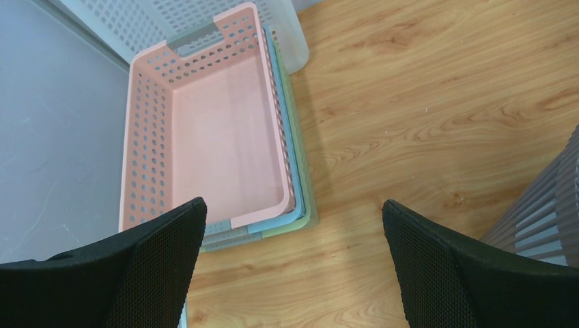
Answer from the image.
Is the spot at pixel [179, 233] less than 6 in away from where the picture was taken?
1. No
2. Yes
2
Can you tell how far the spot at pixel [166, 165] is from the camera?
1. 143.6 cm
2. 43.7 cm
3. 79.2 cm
2
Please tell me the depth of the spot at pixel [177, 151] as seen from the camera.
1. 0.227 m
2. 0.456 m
2
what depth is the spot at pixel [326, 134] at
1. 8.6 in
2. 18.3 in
2
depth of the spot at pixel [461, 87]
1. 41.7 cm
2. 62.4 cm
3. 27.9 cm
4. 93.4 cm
1
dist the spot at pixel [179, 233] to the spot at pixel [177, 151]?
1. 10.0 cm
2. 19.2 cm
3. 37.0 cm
3
